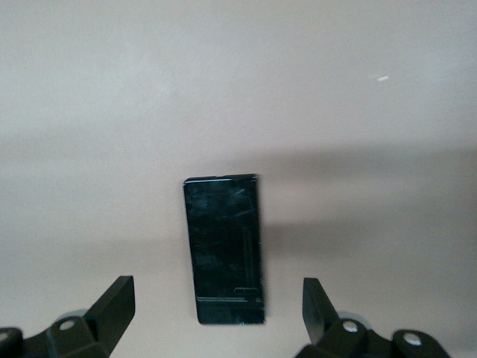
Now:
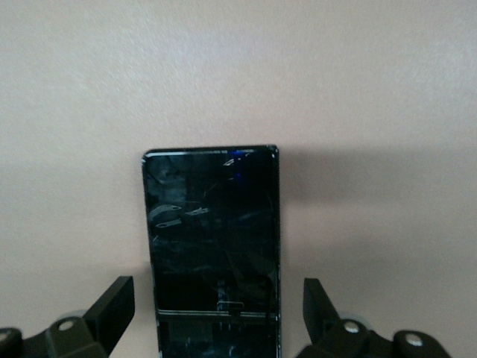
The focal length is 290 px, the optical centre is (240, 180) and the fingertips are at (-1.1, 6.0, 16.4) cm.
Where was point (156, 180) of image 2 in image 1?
[191, 195]
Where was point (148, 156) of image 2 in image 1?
[186, 183]
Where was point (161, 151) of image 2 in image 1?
[193, 179]
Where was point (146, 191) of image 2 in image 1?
[185, 201]
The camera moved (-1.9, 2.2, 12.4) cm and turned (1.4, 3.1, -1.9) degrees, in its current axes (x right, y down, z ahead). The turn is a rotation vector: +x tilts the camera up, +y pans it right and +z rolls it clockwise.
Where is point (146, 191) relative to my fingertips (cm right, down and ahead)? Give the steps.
In image 1: (185, 201)
Lens distortion: small
Without the rotation = (185, 201) rotated by (-1.4, -3.1, 1.9) degrees = (168, 206)
Parallax in x = 168 - 146 = 22 px
Pixels from centre = 168 - 240 = -72 px
Depth = (focal length · move right - pixels from centre · move ahead) / parallax = (290 · (-1.9) - (-72) · 12.4) / 22 = (-551 - (-892.8)) / 22 = 341.8 / 22 = 15.5 cm
Right of the camera = (x - centre x) · depth / focal length = (146 - 240) · 15.5 / 290 = -5.0 cm
Down from the camera = (y - centre y) · depth / focal length = (191 - 180) · 15.5 / 290 = 0.6 cm
From the fingertips = (right, down, depth) - fingertips = (-5.0, 0.6, 15.5) - (-1.1, 6.0, 16.4) = (-3.9, -5.4, -0.9) cm
Between the fingers? no
